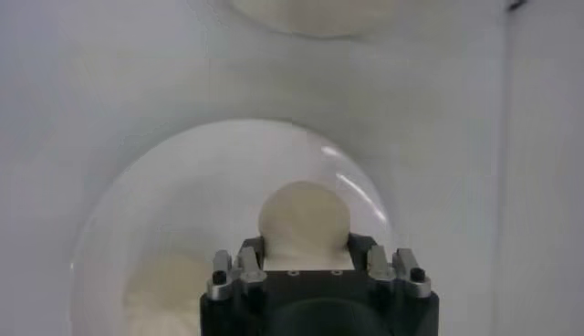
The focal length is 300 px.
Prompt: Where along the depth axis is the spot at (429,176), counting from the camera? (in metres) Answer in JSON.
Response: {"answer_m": 0.369}

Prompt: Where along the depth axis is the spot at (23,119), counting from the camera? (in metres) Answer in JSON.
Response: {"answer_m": 0.266}

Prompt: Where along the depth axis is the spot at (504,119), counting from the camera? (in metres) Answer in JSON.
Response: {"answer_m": 0.397}

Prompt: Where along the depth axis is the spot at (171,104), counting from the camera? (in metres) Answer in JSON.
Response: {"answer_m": 0.298}

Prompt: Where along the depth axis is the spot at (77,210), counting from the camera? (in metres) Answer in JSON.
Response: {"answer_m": 0.275}

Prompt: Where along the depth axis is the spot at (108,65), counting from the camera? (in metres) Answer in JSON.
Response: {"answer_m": 0.285}

